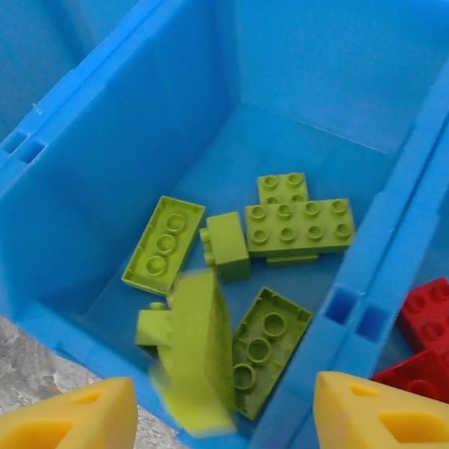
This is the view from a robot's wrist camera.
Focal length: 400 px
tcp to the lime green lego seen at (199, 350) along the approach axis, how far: around 4.8 cm
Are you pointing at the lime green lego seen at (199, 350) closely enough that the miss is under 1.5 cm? no
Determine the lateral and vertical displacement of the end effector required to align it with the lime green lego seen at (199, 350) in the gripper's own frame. 0.9 cm to the left and 2.8 cm down
